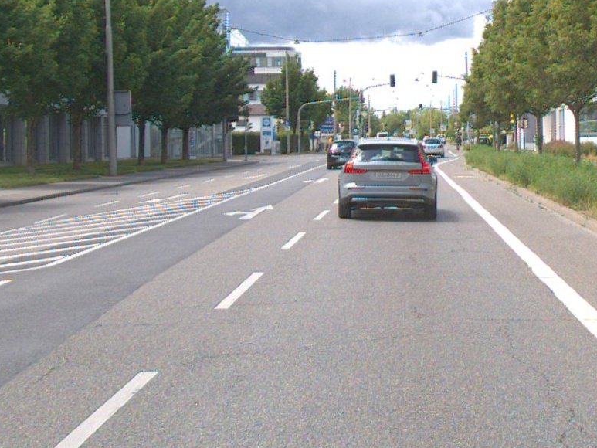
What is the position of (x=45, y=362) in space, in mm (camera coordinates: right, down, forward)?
(-1700, 890, 8742)

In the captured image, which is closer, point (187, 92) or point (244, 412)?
point (244, 412)

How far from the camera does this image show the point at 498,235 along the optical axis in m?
18.8

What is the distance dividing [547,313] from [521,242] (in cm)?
699

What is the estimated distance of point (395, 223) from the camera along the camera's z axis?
21221 millimetres

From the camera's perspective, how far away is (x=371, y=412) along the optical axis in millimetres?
6911

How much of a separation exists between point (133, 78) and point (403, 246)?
46.2 meters

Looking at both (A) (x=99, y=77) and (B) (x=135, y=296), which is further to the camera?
(A) (x=99, y=77)

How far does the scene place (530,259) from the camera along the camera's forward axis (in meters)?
15.3

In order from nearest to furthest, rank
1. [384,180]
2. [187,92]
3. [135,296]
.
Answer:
[135,296], [384,180], [187,92]

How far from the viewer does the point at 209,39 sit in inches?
3074

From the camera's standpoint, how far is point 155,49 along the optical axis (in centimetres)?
6579

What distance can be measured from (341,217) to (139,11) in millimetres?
41418

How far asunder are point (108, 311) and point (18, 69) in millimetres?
38297

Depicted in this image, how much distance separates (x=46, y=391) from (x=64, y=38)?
47.0m

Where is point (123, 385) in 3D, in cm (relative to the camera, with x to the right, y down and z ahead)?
(-107, 94, 791)

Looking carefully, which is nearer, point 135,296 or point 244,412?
point 244,412

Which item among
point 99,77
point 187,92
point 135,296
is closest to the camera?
point 135,296

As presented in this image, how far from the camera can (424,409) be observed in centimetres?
693

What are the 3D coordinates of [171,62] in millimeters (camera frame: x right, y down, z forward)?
(-6831, -8346, 68151)

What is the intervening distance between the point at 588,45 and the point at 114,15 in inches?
1531

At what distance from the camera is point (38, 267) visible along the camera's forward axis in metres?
15.6

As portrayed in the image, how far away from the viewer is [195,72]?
76.5 m
